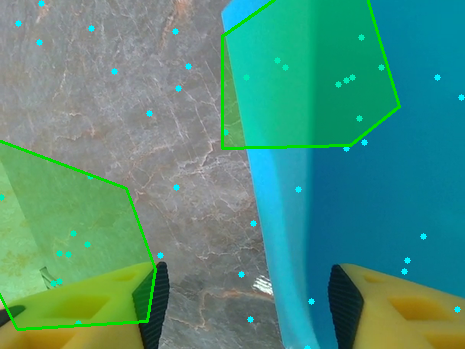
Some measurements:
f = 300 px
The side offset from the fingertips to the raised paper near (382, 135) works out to 5 cm to the right.
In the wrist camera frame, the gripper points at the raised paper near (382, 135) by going up.
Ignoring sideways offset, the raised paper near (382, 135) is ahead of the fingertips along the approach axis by 3 cm.
